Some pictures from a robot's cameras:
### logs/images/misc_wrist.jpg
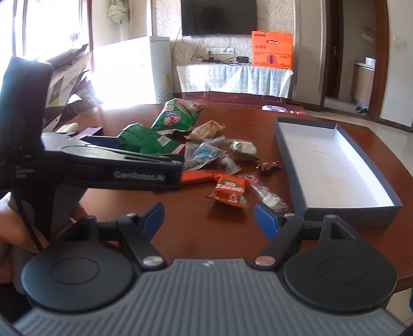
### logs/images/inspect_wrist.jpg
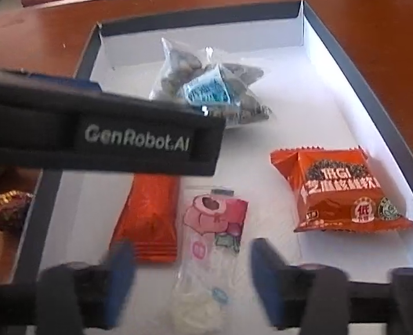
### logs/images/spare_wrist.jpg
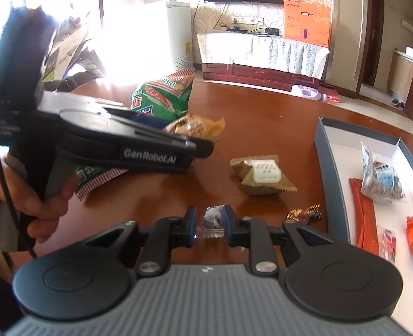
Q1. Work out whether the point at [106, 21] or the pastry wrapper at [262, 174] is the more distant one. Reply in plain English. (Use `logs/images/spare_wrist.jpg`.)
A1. The point at [106, 21] lies farther out.

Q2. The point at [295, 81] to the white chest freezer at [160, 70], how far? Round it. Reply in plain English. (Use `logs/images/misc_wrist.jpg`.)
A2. Approximately 5 feet.

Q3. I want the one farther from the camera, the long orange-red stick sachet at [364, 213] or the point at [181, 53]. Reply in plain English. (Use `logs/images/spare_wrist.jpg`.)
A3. That would be the point at [181, 53].

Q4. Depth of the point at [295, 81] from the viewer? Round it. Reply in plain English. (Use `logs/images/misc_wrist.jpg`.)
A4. About 7 feet.

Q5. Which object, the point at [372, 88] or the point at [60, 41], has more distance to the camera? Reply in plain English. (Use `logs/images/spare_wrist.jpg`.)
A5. My answer is the point at [372, 88].

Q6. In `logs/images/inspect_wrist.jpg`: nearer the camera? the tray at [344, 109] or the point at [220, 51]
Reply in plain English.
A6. The tray at [344, 109] is nearer.

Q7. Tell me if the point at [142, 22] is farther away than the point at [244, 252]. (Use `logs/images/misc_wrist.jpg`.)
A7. Yes

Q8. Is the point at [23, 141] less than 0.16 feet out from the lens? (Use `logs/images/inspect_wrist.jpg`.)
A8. No

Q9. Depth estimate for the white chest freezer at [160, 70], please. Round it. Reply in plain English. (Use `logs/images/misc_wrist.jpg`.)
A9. Looks like 7 feet.

